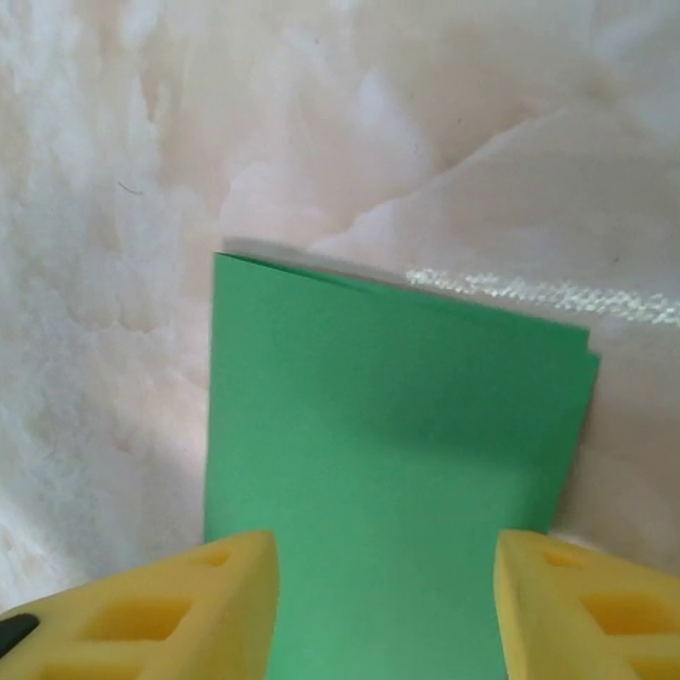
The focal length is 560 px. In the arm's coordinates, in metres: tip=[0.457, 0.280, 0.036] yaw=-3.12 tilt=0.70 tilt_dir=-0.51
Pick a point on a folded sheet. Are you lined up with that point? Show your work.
Folded sheet: pixel (398, 427)
Where the gripper would land if lowered vertically: (455, 510)
Gap right in the image ≈ -0.014 m
Gap up in the image ≈ 0.015 m
Image right, in the arm's axes = (cos(yaw), sin(yaw)) = (cos(-3.12), sin(-3.12)) = (-1.000, -0.022)
Image up, in the arm's axes = (-sin(yaw), cos(yaw)) = (0.022, -1.000)
Move = gap right * image right + gap up * image up = -0.014 * (-1.000, -0.022) + 0.015 * (0.022, -1.000) = (0.014, -0.015) m
Goal = tip + move = (0.457, 0.280) + (0.014, -0.015) = (0.471, 0.265) m
Distance to move = sqrt(0.014^2 + (-0.015)^2) = 0.021 m
Lined up (within 0.02 m)? 0.021 >= 0.02, so no
